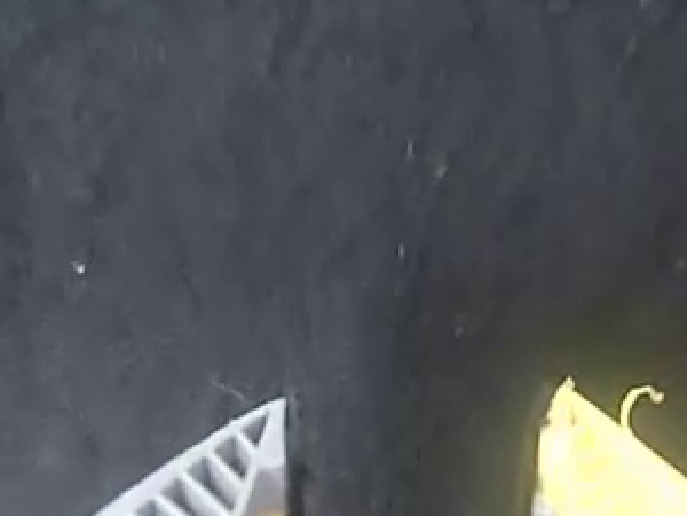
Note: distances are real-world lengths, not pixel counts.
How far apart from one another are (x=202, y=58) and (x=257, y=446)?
0.192 feet

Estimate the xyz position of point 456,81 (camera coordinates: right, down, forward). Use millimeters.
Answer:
(16, -24, 144)

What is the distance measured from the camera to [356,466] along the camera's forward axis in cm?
14.5

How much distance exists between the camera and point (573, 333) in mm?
142

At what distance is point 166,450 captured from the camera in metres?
0.148

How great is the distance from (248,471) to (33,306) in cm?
5.3

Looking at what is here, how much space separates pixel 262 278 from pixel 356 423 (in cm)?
2.4

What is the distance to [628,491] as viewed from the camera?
10.3cm

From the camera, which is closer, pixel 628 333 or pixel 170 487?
pixel 170 487

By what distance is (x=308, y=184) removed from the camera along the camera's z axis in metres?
0.147

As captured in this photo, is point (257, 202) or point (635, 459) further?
point (257, 202)

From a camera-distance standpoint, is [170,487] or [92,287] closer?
[170,487]

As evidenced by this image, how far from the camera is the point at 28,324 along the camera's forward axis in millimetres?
151

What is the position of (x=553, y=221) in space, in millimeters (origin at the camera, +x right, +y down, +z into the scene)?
(29, -5, 143)

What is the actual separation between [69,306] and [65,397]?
1.3 centimetres

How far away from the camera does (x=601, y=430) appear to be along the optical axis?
0.114 metres

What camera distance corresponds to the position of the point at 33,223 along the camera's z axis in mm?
151

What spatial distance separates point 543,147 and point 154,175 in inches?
2.15

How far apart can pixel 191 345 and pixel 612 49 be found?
0.071 meters

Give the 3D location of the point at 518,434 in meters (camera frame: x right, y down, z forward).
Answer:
(0.024, 0.024, 0.142)

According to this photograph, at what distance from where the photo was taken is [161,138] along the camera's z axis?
149 millimetres
